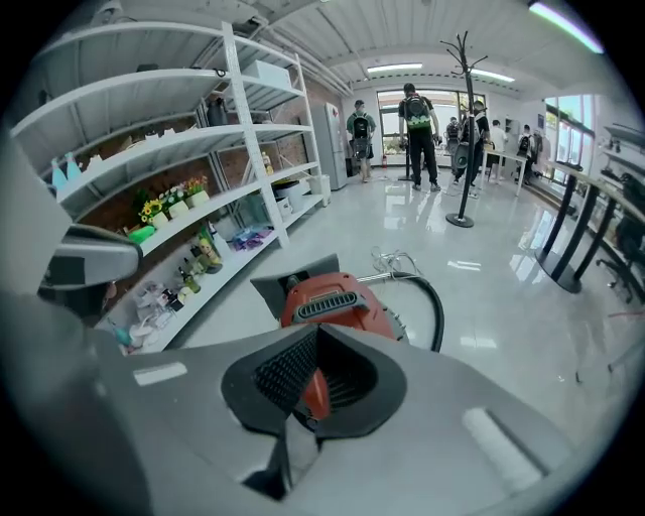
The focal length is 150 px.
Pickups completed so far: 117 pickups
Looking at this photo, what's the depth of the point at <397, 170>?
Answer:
375.2 cm
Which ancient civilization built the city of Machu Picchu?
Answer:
The Inca
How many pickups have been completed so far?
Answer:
117 pickups
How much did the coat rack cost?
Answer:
The photo doesn't show what the coat rack cost, so I can't tell.
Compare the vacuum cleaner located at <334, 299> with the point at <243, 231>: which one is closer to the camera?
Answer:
the vacuum cleaner located at <334, 299>
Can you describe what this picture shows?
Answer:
A fisheye view of a bright room with a glossy floor, where a gripper is near a red machine with a black hose, with white shelves on the left and several people standing in the background.
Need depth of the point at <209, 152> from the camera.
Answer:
107.1 cm
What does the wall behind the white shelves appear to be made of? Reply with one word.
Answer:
Brick
